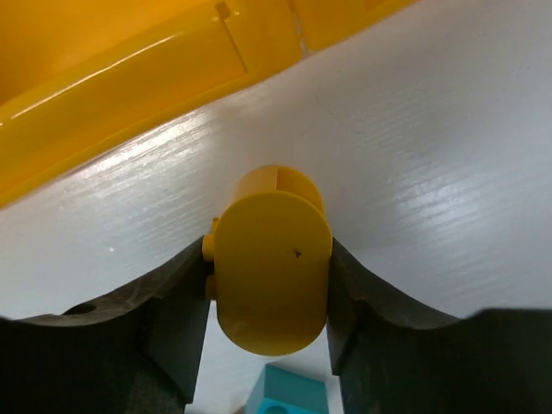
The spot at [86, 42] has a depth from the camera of 5 inches.
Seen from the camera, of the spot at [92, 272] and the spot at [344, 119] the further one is the spot at [92, 272].
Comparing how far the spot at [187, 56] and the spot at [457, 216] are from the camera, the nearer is the spot at [187, 56].
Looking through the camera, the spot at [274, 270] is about 5 inches away.
